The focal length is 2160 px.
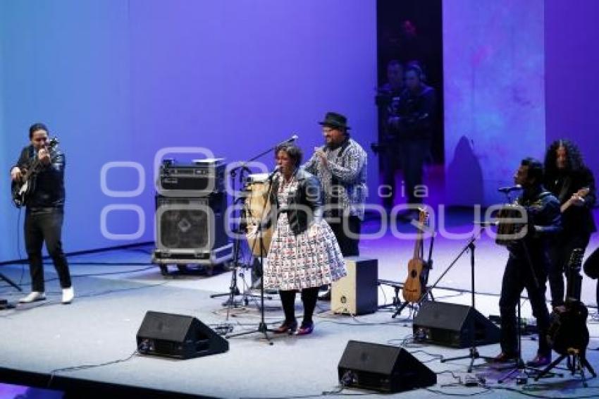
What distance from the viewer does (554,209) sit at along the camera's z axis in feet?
50.8

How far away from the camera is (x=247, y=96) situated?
3125 cm

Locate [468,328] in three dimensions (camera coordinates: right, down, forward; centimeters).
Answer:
(133, 101, 1692)

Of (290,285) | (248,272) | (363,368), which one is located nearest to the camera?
(363,368)

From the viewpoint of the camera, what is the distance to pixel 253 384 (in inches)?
595

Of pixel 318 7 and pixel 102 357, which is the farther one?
pixel 318 7

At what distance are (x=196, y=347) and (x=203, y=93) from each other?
1353 cm

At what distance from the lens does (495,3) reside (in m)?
32.5

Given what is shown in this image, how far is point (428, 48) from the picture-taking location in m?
34.6

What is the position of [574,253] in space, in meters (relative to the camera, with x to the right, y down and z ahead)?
(2.03, 0.40, 15.95)

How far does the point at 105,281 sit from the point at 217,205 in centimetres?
185

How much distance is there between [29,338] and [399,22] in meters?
17.5

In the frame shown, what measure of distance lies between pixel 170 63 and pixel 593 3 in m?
7.24

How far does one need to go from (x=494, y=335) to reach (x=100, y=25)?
1167 centimetres

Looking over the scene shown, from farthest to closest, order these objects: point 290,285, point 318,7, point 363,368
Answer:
point 318,7, point 290,285, point 363,368

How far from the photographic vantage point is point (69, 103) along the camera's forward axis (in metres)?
27.3

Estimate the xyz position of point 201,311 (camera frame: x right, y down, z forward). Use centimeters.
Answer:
(-93, 106, 2050)

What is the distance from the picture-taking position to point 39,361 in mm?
16734

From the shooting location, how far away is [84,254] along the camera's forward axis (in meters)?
27.9

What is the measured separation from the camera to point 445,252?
26.3 meters

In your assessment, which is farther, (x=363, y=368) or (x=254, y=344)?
(x=254, y=344)

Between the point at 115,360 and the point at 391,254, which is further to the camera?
the point at 391,254

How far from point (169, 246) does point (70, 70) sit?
3594 millimetres
